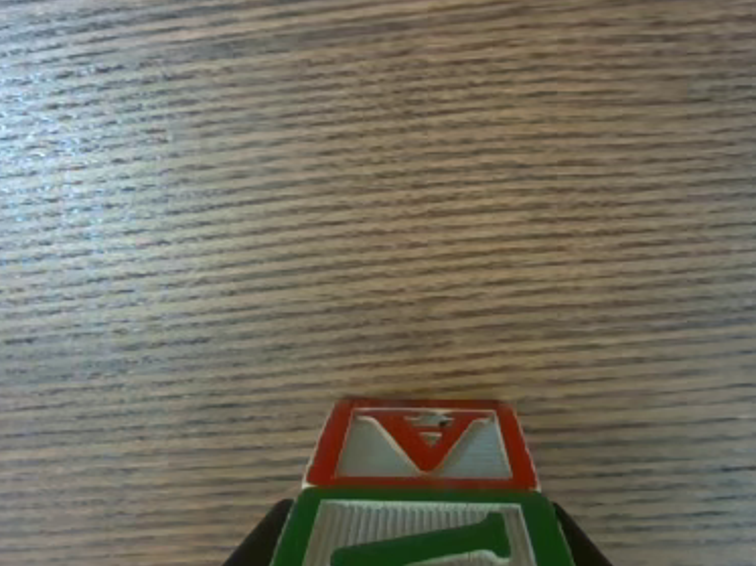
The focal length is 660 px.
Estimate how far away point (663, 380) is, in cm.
10.9
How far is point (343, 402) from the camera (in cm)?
10.9
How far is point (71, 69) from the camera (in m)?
0.102
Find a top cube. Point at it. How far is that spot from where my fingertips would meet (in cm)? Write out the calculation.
Where the fingertips would meet: pixel (419, 534), depth: about 9.5 cm
Top cube: pixel (448, 445), depth: about 9.3 cm
Forward = object depth - fingertip depth = 9.3 - 9.5 = -0.2 cm
Right of the fingertips: about 0.4 cm
Down from the fingertips: about -1.3 cm
Straight-line distance = sqrt(forward^2 + right^2 + down^2) = sqrt((-0.2)^2 + 0.4^2 + (-1.3)^2) = 1.4 cm
